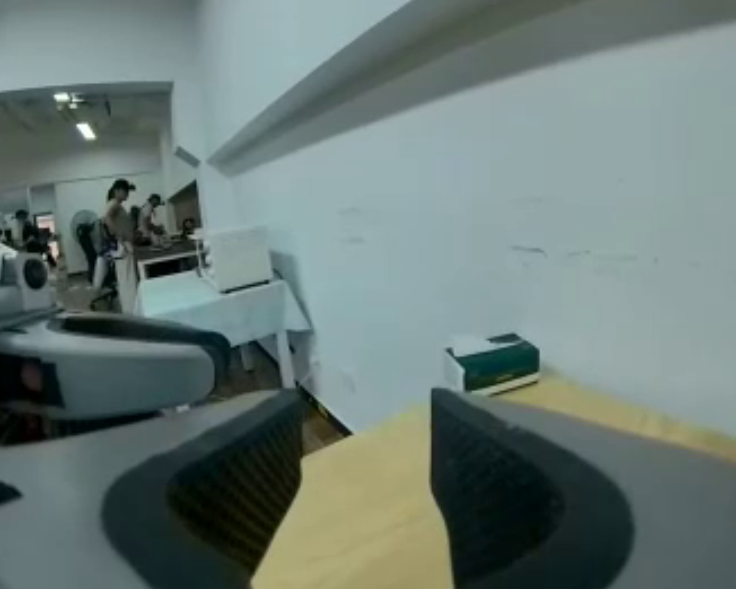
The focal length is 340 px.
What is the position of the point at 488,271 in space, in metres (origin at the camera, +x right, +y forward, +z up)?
(0.264, 0.724, 0.044)

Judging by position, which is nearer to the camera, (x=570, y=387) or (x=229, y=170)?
(x=570, y=387)

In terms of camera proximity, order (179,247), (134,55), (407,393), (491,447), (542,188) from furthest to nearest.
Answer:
(179,247) → (134,55) → (407,393) → (542,188) → (491,447)

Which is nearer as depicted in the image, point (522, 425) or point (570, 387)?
point (522, 425)

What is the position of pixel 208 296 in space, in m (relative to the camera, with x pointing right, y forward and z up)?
(-0.666, 1.366, -0.024)

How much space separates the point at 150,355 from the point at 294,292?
1.57m

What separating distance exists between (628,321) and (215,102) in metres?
2.14

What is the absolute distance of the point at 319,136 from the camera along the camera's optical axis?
3.761 feet

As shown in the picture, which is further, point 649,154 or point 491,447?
point 649,154

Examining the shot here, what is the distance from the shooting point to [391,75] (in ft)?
2.54

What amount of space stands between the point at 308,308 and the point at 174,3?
100.41 inches

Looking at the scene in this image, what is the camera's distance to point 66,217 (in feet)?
12.24

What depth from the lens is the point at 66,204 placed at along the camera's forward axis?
369.4 cm

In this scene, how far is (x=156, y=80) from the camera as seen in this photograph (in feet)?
6.25

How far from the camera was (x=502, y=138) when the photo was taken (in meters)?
0.60

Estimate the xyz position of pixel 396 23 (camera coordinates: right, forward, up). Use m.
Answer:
(0.061, 0.559, 0.549)

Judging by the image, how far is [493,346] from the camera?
24.76 inches

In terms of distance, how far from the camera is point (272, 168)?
156.9cm

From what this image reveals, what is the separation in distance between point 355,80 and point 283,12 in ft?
1.17

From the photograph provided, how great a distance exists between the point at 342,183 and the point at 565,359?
84.5 centimetres

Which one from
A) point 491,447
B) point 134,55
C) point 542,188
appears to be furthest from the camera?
point 134,55

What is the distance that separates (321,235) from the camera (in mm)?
1312

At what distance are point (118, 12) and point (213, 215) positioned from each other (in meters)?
1.74
